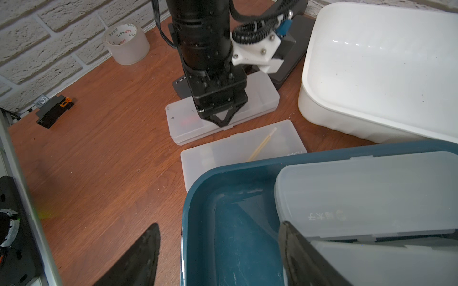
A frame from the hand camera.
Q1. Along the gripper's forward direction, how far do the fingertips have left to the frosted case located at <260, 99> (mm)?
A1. 233

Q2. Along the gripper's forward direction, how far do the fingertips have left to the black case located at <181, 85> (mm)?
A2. 292

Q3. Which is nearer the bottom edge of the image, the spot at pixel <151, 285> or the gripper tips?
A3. the spot at pixel <151, 285>

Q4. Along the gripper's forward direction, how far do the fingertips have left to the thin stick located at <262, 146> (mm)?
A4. 177

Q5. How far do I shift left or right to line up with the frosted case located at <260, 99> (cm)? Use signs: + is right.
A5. +7.0

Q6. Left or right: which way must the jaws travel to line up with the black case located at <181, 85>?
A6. left

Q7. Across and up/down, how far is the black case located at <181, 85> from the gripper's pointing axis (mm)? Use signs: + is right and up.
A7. [-88, +32]

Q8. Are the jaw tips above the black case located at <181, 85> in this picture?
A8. no

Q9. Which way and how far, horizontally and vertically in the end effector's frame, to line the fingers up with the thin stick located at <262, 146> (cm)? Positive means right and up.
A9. [+6.8, -4.1]

